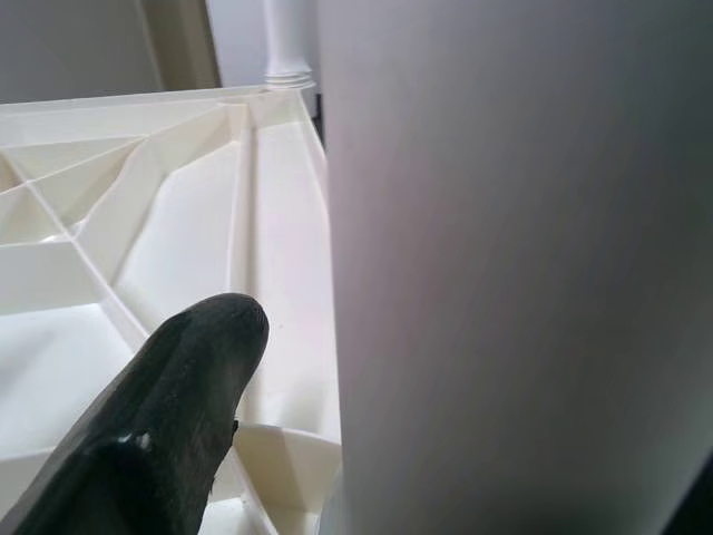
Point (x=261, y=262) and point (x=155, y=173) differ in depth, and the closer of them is point (x=261, y=262).
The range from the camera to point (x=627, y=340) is 1.8 inches.
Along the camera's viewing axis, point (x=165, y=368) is 2.6 inches out.
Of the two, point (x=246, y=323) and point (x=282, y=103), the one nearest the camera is point (x=246, y=323).
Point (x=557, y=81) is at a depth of 1.5 inches.
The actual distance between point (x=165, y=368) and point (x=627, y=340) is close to 2.3 inches.
